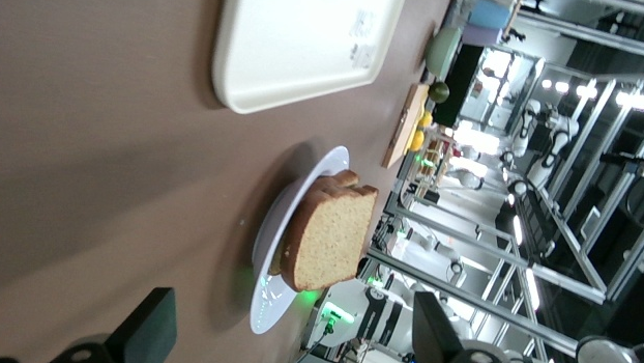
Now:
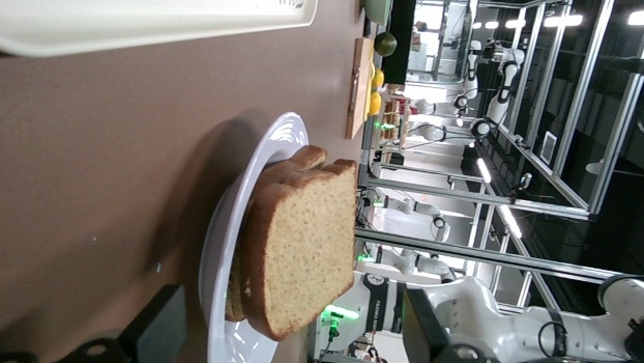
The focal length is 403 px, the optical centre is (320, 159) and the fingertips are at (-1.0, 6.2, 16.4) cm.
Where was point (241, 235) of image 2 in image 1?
[292, 218]
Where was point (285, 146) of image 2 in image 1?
[332, 167]
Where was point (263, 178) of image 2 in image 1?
[313, 185]
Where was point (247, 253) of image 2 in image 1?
[293, 230]
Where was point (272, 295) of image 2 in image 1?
[301, 260]
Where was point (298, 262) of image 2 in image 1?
[322, 246]
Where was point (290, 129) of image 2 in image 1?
[338, 156]
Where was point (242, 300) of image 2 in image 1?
[281, 259]
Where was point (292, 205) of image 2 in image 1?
[327, 208]
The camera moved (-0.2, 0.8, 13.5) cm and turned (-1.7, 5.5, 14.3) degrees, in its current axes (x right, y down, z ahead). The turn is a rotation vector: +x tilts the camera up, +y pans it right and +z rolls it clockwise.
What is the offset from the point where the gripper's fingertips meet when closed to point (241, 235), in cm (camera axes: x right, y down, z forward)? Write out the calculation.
Same point in image 1: (292, 218)
Lens distortion: small
Without the rotation = (292, 218) rotated by (1.7, -5.5, -14.3) degrees = (267, 216)
Parallax in x = 267 - 241 = 26 px
Pixels from centre = 267 - 320 = -53 px
Depth = (focal length * move right - pixels from centre * move ahead) / parallax = (403 * (-0.2) - (-53) * 13.5) / 26 = (-80.6 - (-715.5)) / 26 = 634.9 / 26 = 24.4 cm
Right of the camera = (x - centre x) * depth / focal length = (241 - 320) * 24.4 / 403 = -4.8 cm
Down from the camera = (y - centre y) * depth / focal length = (235 - 159) * 24.4 / 403 = 4.6 cm
From the fingertips = (right, down, depth) - fingertips = (-4.8, 4.6, 24.4) - (-1.0, 6.2, 16.4) = (-3.8, -1.6, 8.0) cm
Between the fingers? no
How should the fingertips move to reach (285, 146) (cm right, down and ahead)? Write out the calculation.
Same point in image 1: (332, 167)
Lens distortion: small
Without the rotation = (332, 167) rotated by (1.7, -5.5, -14.3) degrees = (294, 157)
Parallax in y = 157 - 146 = 11 px
Pixels from centre = 157 - 159 = -2 px
Depth = (focal length * move down - pixels from centre * move ahead) / parallax = (403 * 0.8 - (-2) * 13.5) / 11 = (322.4 - (-27)) / 11 = 349.4 / 11 = 31.8 cm
Right of the camera = (x - centre x) * depth / focal length = (285 - 320) * 31.8 / 403 = -2.8 cm
Down from the camera = (y - centre y) * depth / focal length = (146 - 159) * 31.8 / 403 = -1.0 cm
From the fingertips = (right, down, depth) - fingertips = (-2.8, -1.0, 31.8) - (-1.0, 6.2, 16.4) = (-1.8, -7.2, 15.4) cm
Between the fingers? no
